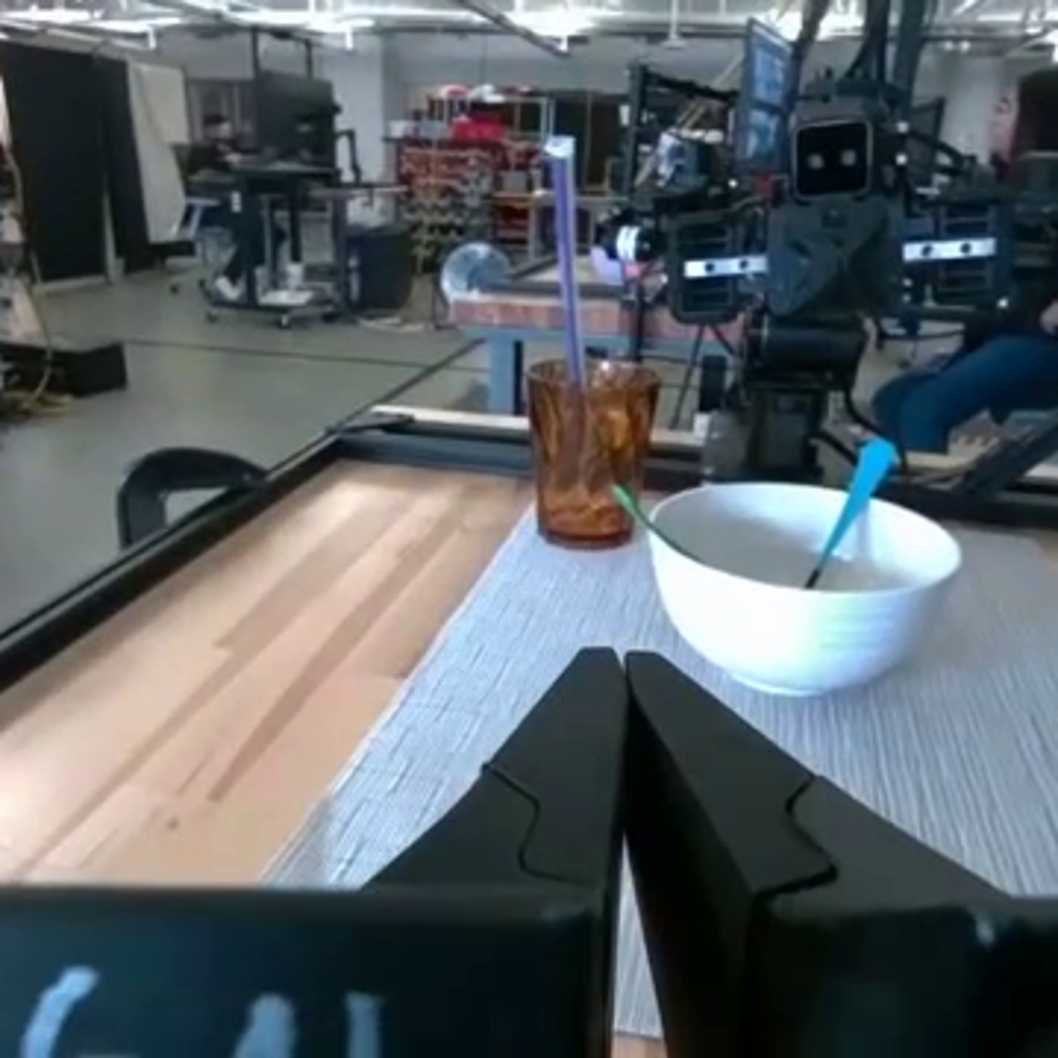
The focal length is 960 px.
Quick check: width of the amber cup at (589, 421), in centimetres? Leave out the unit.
7.9
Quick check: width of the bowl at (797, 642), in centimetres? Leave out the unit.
13.4
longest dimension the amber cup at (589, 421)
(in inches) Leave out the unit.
5.0
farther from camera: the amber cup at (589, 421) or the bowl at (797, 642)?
amber cup
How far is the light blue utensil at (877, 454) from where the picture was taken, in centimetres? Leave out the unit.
54.6
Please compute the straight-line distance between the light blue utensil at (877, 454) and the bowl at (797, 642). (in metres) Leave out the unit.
0.163
